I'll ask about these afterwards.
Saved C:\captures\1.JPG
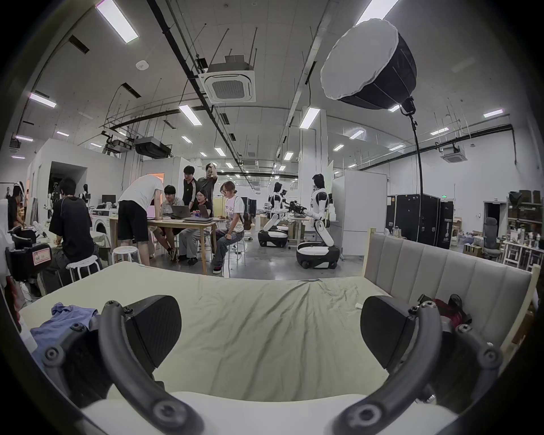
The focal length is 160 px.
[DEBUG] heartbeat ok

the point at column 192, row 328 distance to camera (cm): 50
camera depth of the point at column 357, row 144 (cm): 683
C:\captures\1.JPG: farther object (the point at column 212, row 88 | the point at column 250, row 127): point at column 250, row 127
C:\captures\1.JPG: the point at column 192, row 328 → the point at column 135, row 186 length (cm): 180
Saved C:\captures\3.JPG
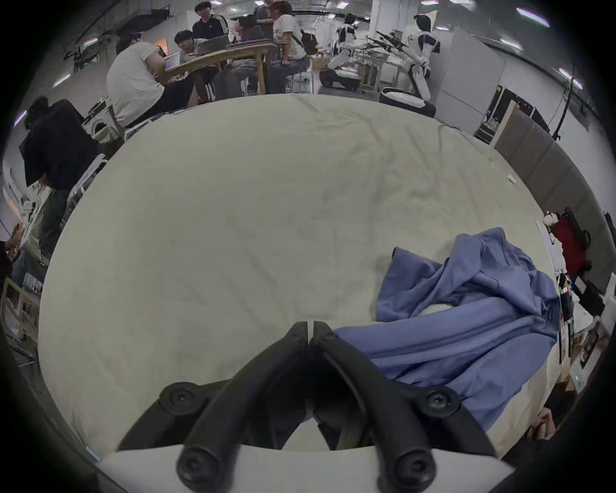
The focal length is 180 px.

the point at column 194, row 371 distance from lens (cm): 13
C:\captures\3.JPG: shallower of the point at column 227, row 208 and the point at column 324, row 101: point at column 227, row 208
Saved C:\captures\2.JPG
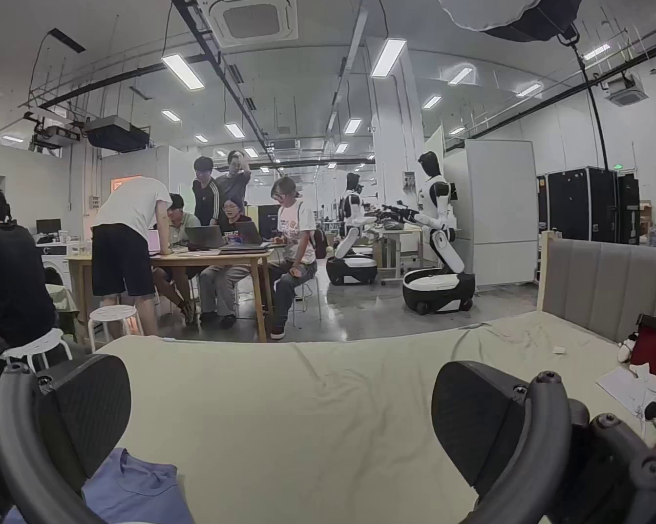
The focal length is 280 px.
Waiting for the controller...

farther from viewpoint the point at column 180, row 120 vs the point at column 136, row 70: point at column 180, row 120
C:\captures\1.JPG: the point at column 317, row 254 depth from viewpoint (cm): 240
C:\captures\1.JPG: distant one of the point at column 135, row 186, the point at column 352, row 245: point at column 352, row 245
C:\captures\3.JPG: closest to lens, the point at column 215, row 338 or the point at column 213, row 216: point at column 215, row 338
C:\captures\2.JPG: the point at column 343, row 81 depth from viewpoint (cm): 569
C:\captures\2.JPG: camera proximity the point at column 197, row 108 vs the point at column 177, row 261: point at column 177, row 261
